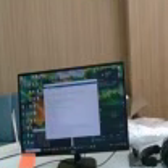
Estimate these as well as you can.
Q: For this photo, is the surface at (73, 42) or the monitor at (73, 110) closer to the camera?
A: the monitor at (73, 110)
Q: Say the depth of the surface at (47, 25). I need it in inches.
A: around 111.2 inches
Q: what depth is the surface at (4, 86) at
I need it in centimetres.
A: around 288.0 centimetres
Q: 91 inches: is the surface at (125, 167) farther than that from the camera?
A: no
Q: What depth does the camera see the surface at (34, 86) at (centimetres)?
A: around 113.8 centimetres
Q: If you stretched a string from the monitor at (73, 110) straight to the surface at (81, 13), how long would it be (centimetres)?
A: around 187.4 centimetres
